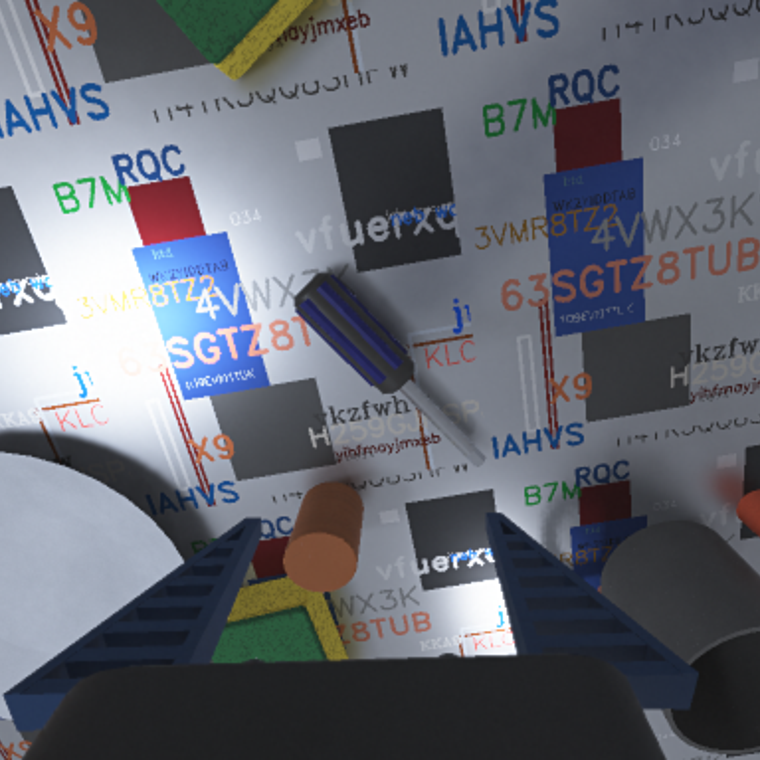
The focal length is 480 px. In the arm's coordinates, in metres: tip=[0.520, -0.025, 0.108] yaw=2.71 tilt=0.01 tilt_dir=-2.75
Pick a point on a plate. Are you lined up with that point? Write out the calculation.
Plate: at (16, 569)
Going straight down, the gripper lands at: (384, 392)
Offset right in the image ≈ -0.237 m
Offset up in the image ≈ -0.121 m
Image right, in the arm's axes = (cos(yaw), sin(yaw)) = (cos(2.71), sin(2.71)) = (-0.908, 0.418)
Image up, in the arm's axes = (-sin(yaw), cos(yaw)) = (-0.418, -0.908)
Move = offset right × image right + offset up × image up = -0.237 × (-0.908, 0.418) + (-0.121) × (-0.418, -0.908) = (0.266, 0.011) m
Target = tip + move = (0.520, -0.025) + (0.266, 0.011) = (0.786, -0.014) m
Length of the move = √(0.266² + 0.011²) = 0.266 m
Lined up (within 0.02 m)? 0.266 ≥ 0.02, so no
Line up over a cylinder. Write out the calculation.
Cylinder: at (325, 539)
Going straight down, the gripper lands at: (384, 392)
Offset right in the image ≈ -0.033 m
Offset up in the image ≈ -0.070 m
Image right, in the arm's axes = (cos(yaw), sin(yaw)) = (cos(2.71), sin(2.71)) = (-0.908, 0.418)
Image up, in the arm's axes = (-sin(yaw), cos(yaw)) = (-0.418, -0.908)
Move = offset right × image right + offset up × image up = -0.033 × (-0.908, 0.418) + (-0.070) × (-0.418, -0.908) = (0.059, 0.050) m
Target = tip + move = (0.520, -0.025) + (0.059, 0.050) = (0.579, 0.025) m
Length of the move = √(0.059² + 0.050²) = 0.077 m
Lined up to begin with (within 0.02 m)? 0.077 ≥ 0.02, so no
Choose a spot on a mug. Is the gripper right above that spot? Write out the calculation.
Mug: at (707, 610)
Going straight down, the gripper lands at: (384, 392)
Offset right in the image ≈ 0.166 m
Offset up in the image ≈ -0.107 m
Image right, in the arm's axes = (cos(yaw), sin(yaw)) = (cos(2.71), sin(2.71)) = (-0.908, 0.418)
Image up, in the arm's axes = (-sin(yaw), cos(yaw)) = (-0.418, -0.908)
Move = offset right × image right + offset up × image up = 0.166 × (-0.908, 0.418) + (-0.107) × (-0.418, -0.908) = (-0.106, 0.167) m
Target = tip + move = (0.520, -0.025) + (-0.106, 0.167) = (0.414, 0.142) m
Length of the move = √((-0.106)² + 0.167²) = 0.198 m
Lined up (within 0.02 m)? 0.198 ≥ 0.02, so no
